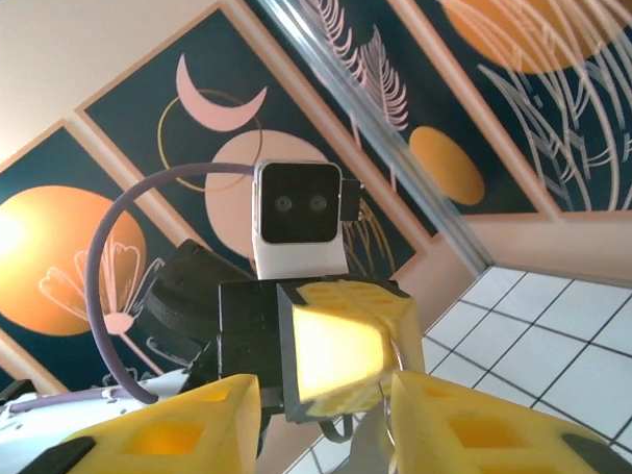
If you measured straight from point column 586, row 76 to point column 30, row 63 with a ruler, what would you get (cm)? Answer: 80.8 centimeters
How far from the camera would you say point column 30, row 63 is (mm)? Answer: 683 millimeters
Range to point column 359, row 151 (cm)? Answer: 82.6 centimeters
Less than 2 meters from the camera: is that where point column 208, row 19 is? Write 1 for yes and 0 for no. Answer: 1
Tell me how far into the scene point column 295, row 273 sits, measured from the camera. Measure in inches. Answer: 8.5 inches
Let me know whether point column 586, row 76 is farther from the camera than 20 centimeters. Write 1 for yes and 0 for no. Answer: 1
